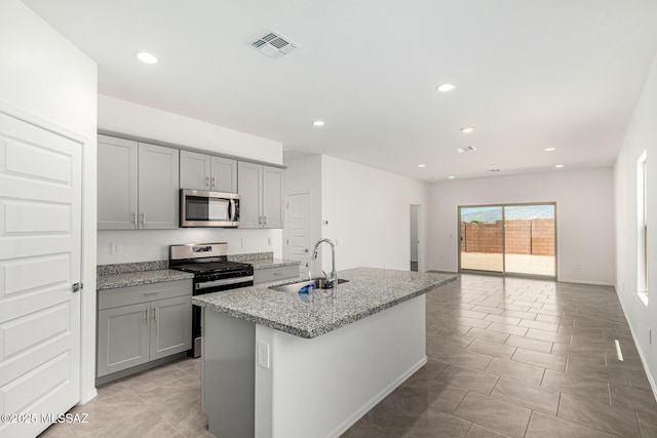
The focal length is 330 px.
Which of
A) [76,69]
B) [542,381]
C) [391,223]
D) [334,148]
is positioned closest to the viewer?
[76,69]

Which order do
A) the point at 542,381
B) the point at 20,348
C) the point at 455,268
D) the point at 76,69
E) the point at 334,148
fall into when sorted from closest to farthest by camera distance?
the point at 20,348 → the point at 76,69 → the point at 542,381 → the point at 334,148 → the point at 455,268

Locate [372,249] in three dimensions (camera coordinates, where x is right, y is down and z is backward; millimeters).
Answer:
(962, 679, -7340)

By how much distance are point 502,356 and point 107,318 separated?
12.6ft

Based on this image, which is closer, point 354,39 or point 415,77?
point 354,39

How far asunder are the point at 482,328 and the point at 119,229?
14.6 feet

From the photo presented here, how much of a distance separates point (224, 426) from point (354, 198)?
5182 millimetres

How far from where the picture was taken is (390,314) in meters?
2.77

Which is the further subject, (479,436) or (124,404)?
(124,404)

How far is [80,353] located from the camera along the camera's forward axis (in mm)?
2504

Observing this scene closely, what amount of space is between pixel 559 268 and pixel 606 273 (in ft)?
2.83

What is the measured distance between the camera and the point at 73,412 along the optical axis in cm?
246

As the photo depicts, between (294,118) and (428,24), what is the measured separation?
2186 mm

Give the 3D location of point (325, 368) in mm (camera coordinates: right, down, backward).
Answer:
(-16, 947, -2104)

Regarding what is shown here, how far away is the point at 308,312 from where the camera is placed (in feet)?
6.21

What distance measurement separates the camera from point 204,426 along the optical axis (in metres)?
2.29

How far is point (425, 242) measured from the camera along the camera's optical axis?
981 cm

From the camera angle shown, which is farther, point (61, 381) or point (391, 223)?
point (391, 223)

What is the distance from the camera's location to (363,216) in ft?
23.3

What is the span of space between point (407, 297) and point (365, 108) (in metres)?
2.22

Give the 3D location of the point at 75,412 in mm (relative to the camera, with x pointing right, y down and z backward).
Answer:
(-1868, 1432, -2457)

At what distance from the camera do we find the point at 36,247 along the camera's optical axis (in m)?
2.12

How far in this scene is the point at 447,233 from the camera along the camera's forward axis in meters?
9.77
